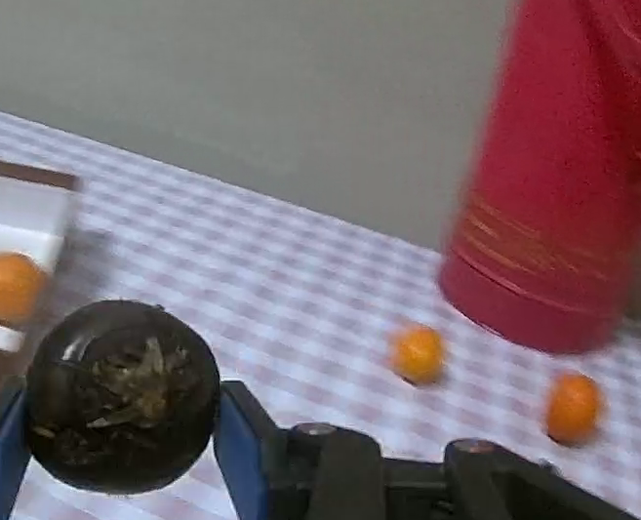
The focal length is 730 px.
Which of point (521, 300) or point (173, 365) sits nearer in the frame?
point (173, 365)

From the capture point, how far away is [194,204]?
0.577m

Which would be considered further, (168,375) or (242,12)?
(242,12)

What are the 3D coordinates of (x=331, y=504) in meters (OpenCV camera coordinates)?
(0.002, 0.028, 0.082)

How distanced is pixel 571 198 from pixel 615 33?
0.394 ft

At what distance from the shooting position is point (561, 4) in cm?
43.9

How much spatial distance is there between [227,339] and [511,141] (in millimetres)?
239

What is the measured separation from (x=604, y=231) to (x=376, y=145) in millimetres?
242

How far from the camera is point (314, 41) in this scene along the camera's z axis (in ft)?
2.057

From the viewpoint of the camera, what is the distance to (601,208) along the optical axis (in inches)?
18.38

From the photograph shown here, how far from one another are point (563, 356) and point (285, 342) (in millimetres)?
214

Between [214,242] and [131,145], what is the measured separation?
0.232 metres

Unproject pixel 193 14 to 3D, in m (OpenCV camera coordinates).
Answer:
(-0.112, -0.228, 0.642)

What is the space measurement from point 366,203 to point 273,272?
0.188m

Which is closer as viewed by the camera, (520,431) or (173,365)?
(173,365)

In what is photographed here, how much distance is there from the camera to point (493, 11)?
0.584 meters

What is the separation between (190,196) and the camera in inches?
23.33

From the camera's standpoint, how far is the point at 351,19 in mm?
613

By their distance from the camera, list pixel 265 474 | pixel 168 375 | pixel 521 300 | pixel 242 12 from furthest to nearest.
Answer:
pixel 242 12 → pixel 521 300 → pixel 168 375 → pixel 265 474

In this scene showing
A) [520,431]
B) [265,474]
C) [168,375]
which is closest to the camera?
[265,474]

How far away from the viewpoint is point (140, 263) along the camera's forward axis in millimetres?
464

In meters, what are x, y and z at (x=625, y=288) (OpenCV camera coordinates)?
(0.232, 0.023, 0.513)

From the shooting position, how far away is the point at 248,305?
45.3 cm
